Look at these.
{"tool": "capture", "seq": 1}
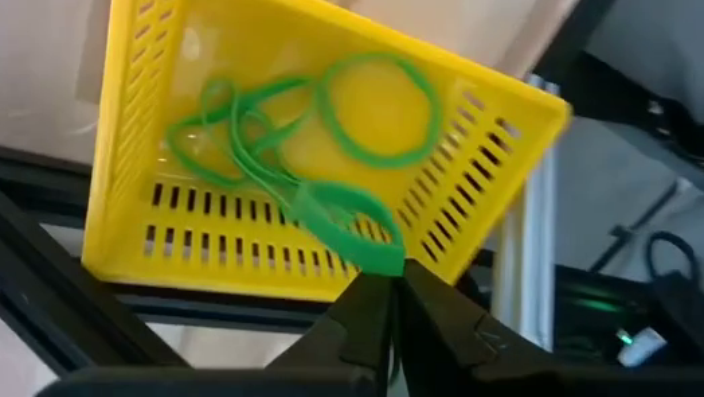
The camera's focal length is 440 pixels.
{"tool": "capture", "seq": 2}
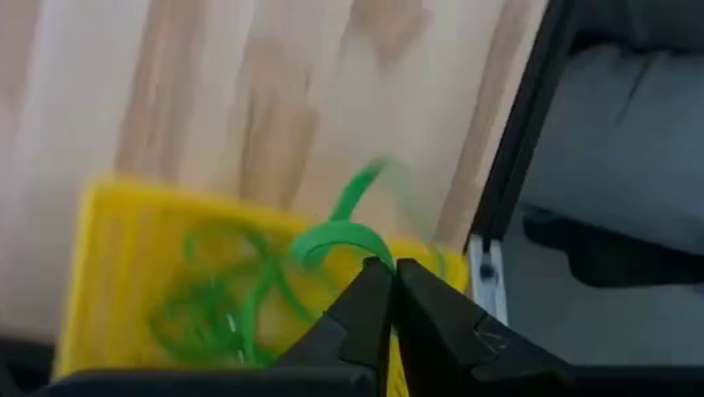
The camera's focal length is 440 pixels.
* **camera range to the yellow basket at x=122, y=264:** 188 mm
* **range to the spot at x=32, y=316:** 219 mm
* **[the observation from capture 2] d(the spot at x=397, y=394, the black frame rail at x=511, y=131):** 149 mm
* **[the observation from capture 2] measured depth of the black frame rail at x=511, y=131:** 238 mm
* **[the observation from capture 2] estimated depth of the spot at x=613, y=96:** 466 mm
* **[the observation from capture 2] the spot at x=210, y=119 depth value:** 214 mm
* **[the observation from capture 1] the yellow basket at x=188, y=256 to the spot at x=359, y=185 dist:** 92 mm
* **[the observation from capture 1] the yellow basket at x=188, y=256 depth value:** 178 mm
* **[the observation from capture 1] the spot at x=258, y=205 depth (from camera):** 212 mm
